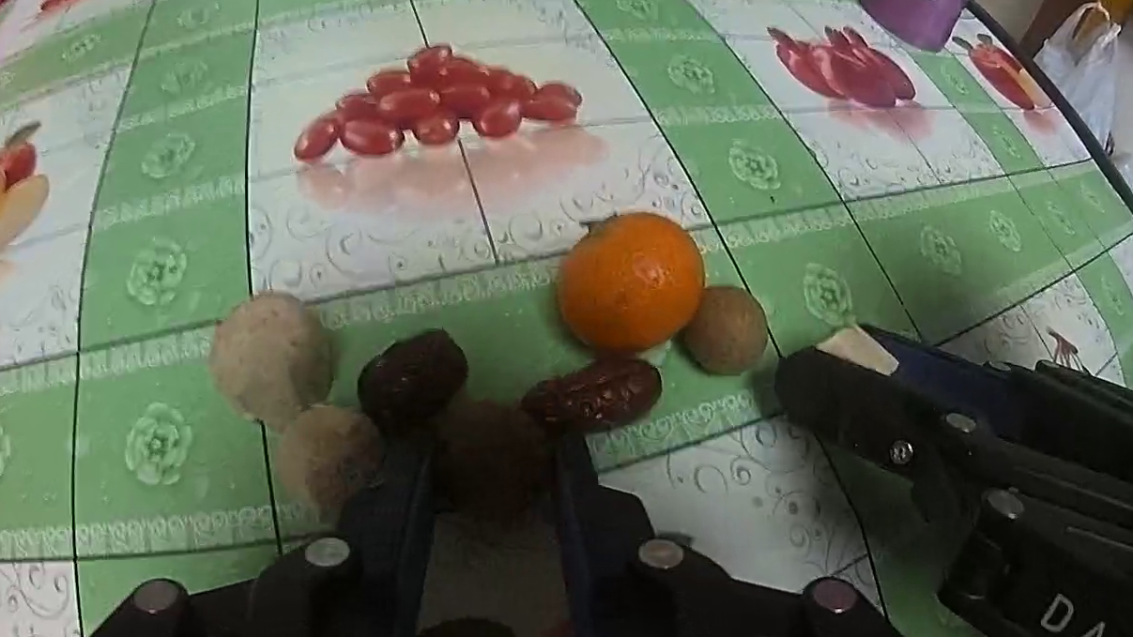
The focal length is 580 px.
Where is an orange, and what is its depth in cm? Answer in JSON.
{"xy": [633, 280], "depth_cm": 12.1}
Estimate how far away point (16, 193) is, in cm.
16.5
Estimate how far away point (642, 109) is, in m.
0.191
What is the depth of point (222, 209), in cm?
16.1
